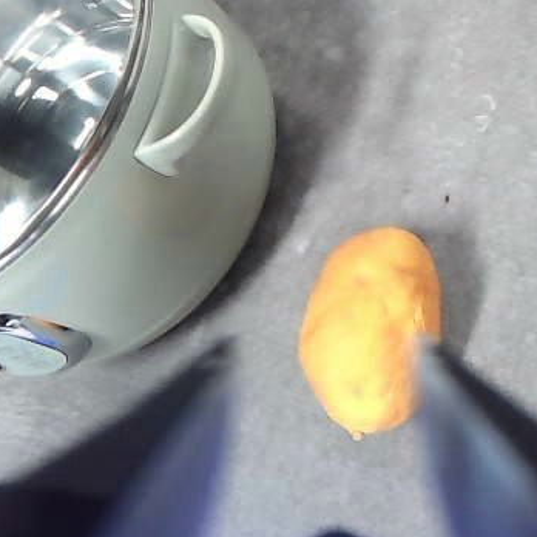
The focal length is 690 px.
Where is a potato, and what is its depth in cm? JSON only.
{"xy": [369, 330], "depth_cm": 29.3}
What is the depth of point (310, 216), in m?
0.40
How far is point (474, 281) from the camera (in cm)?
34.4
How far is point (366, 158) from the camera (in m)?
0.40
